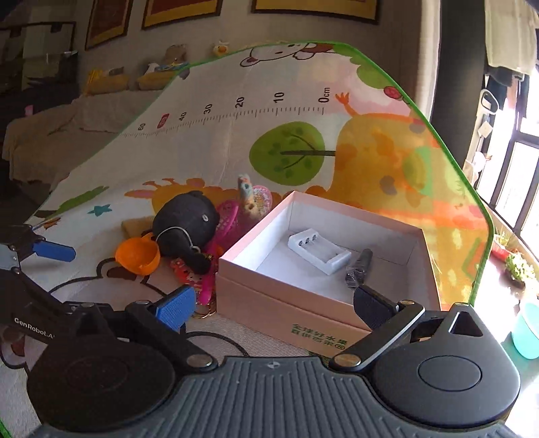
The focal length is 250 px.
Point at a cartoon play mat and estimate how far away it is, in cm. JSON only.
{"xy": [209, 142], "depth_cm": 56.8}
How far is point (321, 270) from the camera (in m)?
0.310
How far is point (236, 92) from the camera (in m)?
0.562
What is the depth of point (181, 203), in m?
0.274
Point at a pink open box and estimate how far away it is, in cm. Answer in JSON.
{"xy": [270, 307], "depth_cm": 19.8}
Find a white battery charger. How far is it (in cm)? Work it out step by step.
Location: (318, 253)
Edge pixels: (293, 235), (343, 266)
Size in the image = sqrt((343 - 293)^2 + (266 - 235)^2) = 59 px
Actual size: about 8.1 cm
Distance from the camera = focal length * actual size / size in the image = 250 * 8.1 / 59 = 34.3 cm
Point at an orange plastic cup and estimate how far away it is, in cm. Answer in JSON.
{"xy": [138, 254], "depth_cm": 25.7}
